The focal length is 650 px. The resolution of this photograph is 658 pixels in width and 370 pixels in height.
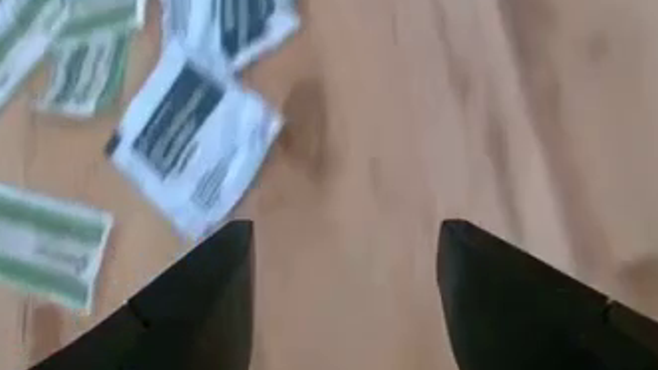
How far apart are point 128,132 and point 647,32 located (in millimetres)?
169

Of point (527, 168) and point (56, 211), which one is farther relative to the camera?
point (56, 211)

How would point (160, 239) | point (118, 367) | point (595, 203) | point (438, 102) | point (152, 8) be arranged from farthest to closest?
point (152, 8) > point (160, 239) > point (438, 102) > point (595, 203) > point (118, 367)

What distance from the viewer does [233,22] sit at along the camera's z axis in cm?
22.2

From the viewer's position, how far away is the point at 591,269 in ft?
0.557

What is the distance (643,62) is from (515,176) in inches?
1.77

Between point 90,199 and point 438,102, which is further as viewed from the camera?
point 90,199

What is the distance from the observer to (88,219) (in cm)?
22.7

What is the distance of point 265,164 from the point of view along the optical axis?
20.8 cm

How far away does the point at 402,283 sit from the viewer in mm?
185

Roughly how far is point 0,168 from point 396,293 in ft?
0.544

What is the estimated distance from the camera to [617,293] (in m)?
0.167

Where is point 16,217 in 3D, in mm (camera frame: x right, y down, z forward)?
(-119, 12, 239)

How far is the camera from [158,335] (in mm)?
67

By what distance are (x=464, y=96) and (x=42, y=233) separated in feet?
0.517

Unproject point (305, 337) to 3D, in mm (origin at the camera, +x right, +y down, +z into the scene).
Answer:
(-7, 44, 192)

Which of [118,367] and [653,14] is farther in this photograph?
[653,14]

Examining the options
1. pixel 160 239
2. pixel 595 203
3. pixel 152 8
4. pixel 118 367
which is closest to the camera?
pixel 118 367

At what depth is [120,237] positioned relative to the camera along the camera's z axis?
0.726 feet

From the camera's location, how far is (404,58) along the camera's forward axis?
199mm

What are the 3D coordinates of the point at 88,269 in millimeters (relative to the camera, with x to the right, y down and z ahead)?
(-84, 29, 223)

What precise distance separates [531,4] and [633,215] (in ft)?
0.217
